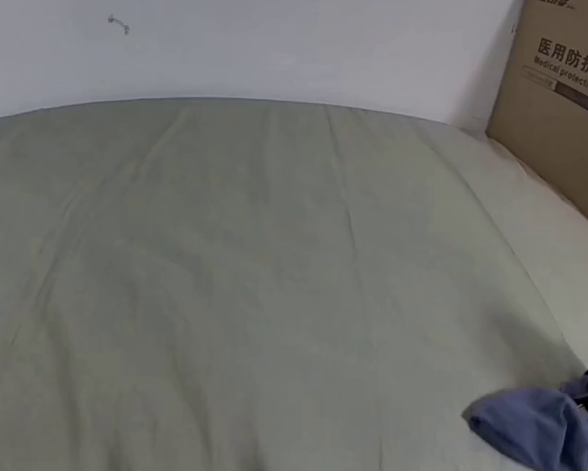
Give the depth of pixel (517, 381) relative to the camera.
About 29.8 centimeters.

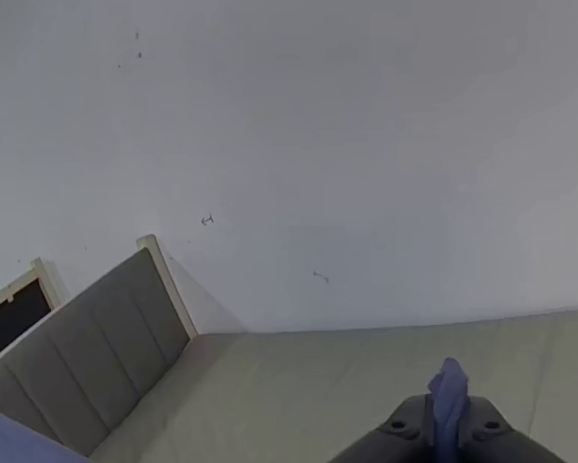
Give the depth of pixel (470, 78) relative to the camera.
About 85.0 centimeters.

